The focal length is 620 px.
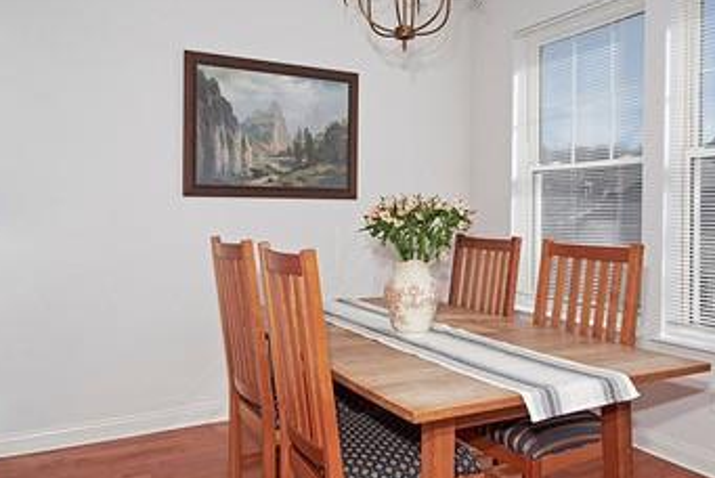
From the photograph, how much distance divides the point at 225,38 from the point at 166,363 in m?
1.87

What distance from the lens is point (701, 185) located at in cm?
290

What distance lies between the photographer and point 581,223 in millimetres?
3615

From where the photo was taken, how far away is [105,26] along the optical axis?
328 cm

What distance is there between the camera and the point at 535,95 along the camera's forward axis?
13.0 feet

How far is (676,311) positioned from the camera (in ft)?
9.84

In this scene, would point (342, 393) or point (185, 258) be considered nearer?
point (342, 393)

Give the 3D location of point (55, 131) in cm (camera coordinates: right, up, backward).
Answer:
(-151, 54, -318)

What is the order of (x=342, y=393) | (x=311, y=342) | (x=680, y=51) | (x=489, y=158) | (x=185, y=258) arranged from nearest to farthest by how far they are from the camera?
(x=311, y=342)
(x=342, y=393)
(x=680, y=51)
(x=185, y=258)
(x=489, y=158)

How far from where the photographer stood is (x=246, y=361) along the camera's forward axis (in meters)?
2.37

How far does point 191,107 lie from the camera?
137 inches

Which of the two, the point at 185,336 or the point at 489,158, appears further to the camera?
the point at 489,158

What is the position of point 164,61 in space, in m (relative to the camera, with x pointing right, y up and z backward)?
(-1.05, 0.97, -3.42)

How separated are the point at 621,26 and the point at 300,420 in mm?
2821

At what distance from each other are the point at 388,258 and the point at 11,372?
220cm

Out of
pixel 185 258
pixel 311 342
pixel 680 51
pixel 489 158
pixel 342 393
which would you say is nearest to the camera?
pixel 311 342

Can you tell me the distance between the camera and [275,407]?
2.20m

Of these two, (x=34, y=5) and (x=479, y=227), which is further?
(x=479, y=227)

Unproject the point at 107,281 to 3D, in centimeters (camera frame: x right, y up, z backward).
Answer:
(-131, -23, -332)

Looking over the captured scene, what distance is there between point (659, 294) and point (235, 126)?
2467 mm

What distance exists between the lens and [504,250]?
2.87 meters

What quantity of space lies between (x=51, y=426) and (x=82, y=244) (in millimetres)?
939

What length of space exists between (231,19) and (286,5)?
0.36m
